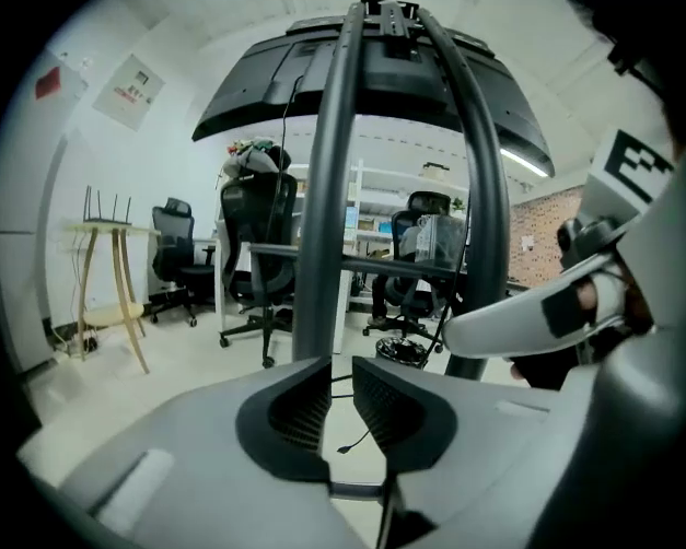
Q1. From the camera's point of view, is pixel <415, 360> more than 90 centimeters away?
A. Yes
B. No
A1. B

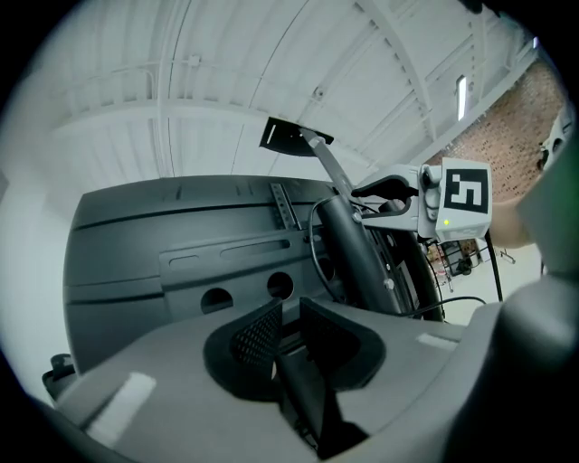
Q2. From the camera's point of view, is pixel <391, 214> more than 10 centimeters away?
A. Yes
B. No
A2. A

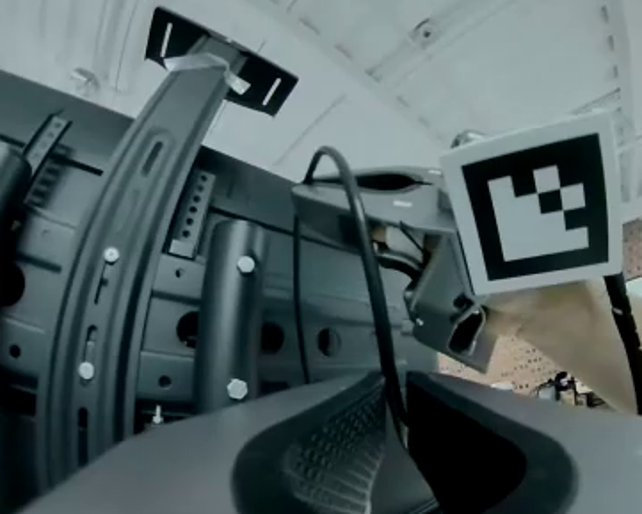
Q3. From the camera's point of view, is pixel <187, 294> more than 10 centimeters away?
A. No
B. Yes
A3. B

